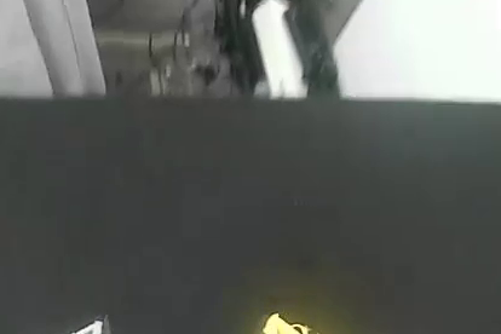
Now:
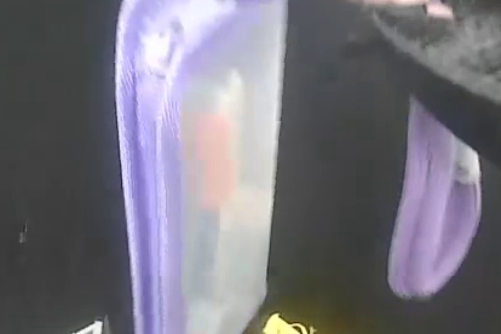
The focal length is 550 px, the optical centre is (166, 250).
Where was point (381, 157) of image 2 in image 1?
[378, 291]
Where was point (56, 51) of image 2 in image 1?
[60, 179]
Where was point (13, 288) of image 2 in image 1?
out of view
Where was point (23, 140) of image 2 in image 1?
[24, 273]
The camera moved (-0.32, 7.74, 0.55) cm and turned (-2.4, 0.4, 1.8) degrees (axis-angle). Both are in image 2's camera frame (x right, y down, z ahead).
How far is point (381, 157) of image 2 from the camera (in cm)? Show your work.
Same point in image 1: (378, 291)
Lens distortion: small
Without the rotation = (378, 291) rotated by (2.4, -0.4, -1.8) degrees = (374, 261)
Shift in y = 261 − 157 = 104 px
Pixels from centre = 261 − 250 = 11 px
Depth = (focal length × move down − pixels from centre × move ahead) ÷ shift = (550 × 7.74 − 11 × 0.55) ÷ 104 = (4257 − 6.05) ÷ 104 = 4250.95 ÷ 104 = 40.9 cm
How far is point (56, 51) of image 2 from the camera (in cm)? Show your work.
Same point in image 1: (60, 179)
Lens distortion: small
Without the rotation = (60, 179) rotated by (2.4, -0.4, -1.8) degrees = (53, 159)
Shift in y = 159 − 51 = 108 px
Pixels from centre = 159 − 250 = -91 px
Depth = (focal length × move down − pixels from centre × move ahead) ÷ shift = (550 × 7.74 − (-91) × 0.55) ÷ 108 = (4257 − (-50.05)) ÷ 108 = 4307.05 ÷ 108 = 39.9 cm
